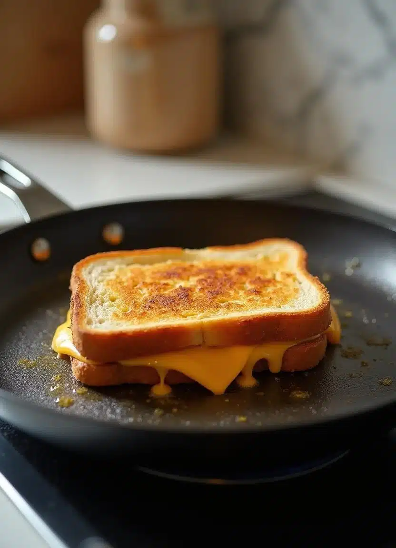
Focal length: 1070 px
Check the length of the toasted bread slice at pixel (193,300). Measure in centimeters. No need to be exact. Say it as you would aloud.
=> twelve centimetres
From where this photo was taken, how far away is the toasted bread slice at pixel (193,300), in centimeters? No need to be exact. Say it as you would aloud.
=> fifty centimetres
